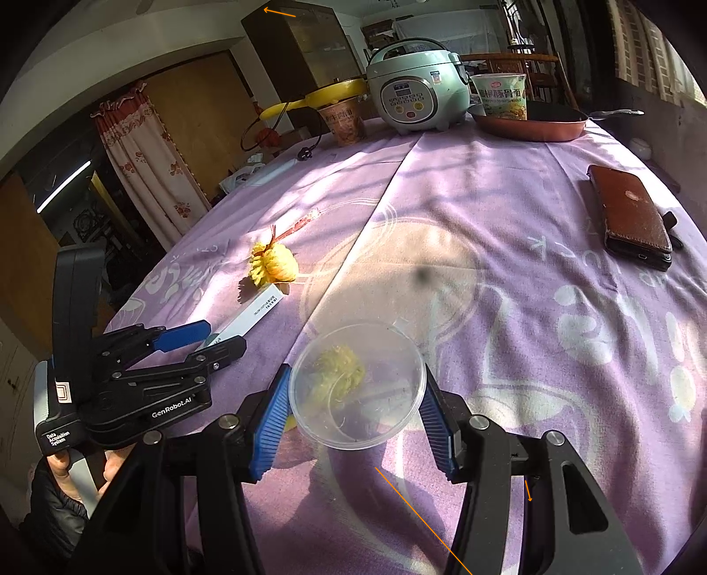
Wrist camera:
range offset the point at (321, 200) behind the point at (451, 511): 0.283 m
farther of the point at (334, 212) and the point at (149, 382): The point at (334, 212)
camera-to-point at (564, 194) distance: 0.212 m
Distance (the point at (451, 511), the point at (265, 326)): 0.200 m
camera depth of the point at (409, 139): 0.474 m
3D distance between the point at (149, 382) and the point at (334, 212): 0.286 m
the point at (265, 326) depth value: 0.230 m
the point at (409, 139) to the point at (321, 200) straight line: 0.260 m
